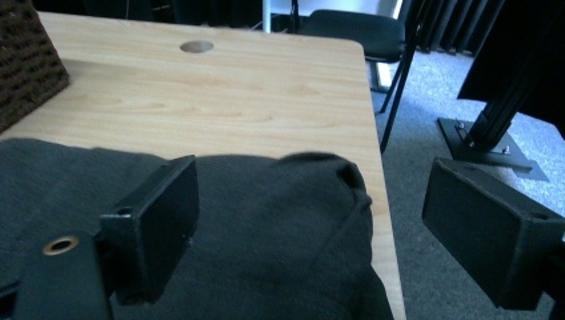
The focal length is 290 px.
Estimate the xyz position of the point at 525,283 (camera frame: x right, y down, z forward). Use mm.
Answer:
(53, 27, 63)

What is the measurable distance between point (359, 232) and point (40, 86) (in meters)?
0.347

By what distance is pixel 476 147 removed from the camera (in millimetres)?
1215

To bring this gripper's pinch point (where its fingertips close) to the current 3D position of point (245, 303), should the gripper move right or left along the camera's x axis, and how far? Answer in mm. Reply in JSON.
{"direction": "left", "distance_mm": 24}

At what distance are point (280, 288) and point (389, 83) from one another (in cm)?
164.3

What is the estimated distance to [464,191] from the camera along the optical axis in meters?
0.077

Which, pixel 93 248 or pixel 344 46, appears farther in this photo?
pixel 344 46

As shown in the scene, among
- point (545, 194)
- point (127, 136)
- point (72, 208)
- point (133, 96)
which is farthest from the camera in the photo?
point (545, 194)

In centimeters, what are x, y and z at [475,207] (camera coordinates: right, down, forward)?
(4.9, 1.2, 7.3)

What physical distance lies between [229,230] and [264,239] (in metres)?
0.022

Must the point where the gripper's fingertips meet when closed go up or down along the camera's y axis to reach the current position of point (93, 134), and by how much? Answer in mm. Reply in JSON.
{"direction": "up", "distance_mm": 31}

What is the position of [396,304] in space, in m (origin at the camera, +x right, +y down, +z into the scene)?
(0.066, 0.084, 0.166)

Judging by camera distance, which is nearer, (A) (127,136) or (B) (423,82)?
(A) (127,136)

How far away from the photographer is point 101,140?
26.3 cm

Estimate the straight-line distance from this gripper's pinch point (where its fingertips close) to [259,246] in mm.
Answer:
47

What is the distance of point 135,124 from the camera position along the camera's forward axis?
283mm

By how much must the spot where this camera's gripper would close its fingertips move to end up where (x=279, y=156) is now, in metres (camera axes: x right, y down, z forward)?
(-0.011, -0.009, 0.142)

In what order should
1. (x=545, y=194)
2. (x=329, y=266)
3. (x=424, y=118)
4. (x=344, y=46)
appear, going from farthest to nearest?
(x=424, y=118), (x=545, y=194), (x=344, y=46), (x=329, y=266)

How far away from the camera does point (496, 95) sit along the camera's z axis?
1129 mm

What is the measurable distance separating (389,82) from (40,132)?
1.608 metres

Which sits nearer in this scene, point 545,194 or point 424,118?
point 545,194

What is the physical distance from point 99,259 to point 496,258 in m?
0.086

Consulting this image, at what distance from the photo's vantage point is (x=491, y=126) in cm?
116.5

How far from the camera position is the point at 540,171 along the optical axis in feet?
3.811

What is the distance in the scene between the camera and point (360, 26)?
105.5 cm

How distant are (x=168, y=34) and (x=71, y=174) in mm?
376

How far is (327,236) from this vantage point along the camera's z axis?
12.7 cm
